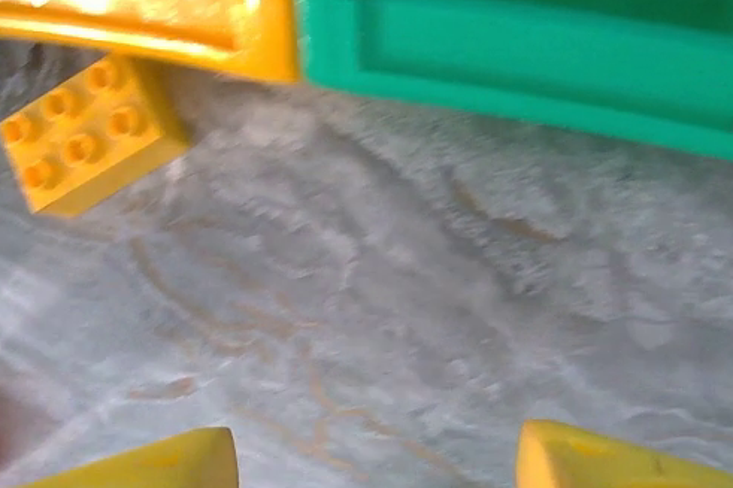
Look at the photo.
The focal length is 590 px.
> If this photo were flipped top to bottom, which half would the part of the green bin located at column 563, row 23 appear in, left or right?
Right
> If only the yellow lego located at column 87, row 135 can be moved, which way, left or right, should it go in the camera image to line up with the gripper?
Right
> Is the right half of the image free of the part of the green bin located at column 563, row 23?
No
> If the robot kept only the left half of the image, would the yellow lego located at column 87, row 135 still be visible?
Yes
